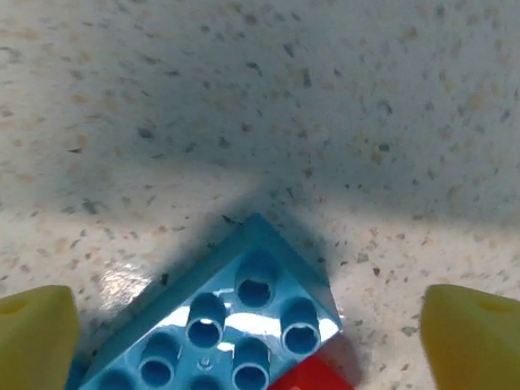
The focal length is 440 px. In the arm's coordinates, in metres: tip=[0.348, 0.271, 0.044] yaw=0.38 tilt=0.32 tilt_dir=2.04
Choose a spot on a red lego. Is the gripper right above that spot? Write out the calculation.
Red lego: at (311, 387)
Where the gripper would land: (249, 286)
Offset right in the picture ≈ 0.015 m
Offset up in the picture ≈ -0.027 m
Picture right, in the arm's axes = (cos(yaw), sin(yaw)) = (cos(0.38), sin(0.38)) = (0.929, 0.371)
Picture up, in the arm's axes = (-sin(yaw), cos(yaw)) = (-0.371, 0.929)
Move = offset right × picture right + offset up × picture up = 0.015 × (0.929, 0.371) + (-0.027) × (-0.371, 0.929) = (0.024, -0.020) m
New position = tip + move = (0.348, 0.271) + (0.024, -0.020) = (0.372, 0.251) m
Length of the move = √(0.024² + (-0.020)²) = 0.031 m
Lined up (within 0.02 m)? 0.031 ≥ 0.02, so no
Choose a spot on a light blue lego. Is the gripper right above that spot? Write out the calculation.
Light blue lego: at (251, 311)
Where the gripper would land: (249, 286)
Offset right in the picture ≈ 0.001 m
Offset up in the picture ≈ -0.007 m
Picture right, in the arm's axes = (cos(yaw), sin(yaw)) = (cos(0.38), sin(0.38)) = (0.929, 0.371)
Picture up, in the arm's axes = (-sin(yaw), cos(yaw)) = (-0.371, 0.929)
Move = offset right × picture right + offset up × picture up = 0.001 × (0.929, 0.371) + (-0.007) × (-0.371, 0.929) = (0.004, -0.006) m
New position = tip + move = (0.348, 0.271) + (0.004, -0.006) = (0.352, 0.265) m
Length of the move = √(0.004² + (-0.006)²) = 0.007 m
Lined up (within 0.02 m)? 0.007 < 0.02, so yes
